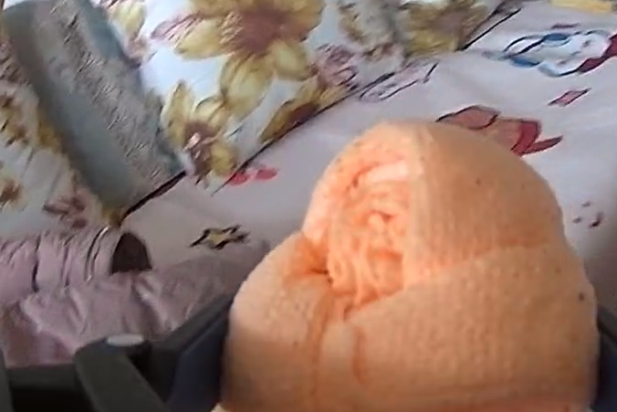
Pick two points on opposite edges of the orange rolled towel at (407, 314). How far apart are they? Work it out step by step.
Actual size ≈ 6.2 cm
Opposite edges: (227, 326), (597, 303)
Size in the image = √((597 − 227)² + (326 − 303)²) = 371 px
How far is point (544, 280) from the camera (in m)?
0.103
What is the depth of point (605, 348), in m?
0.105
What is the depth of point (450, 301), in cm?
10.0
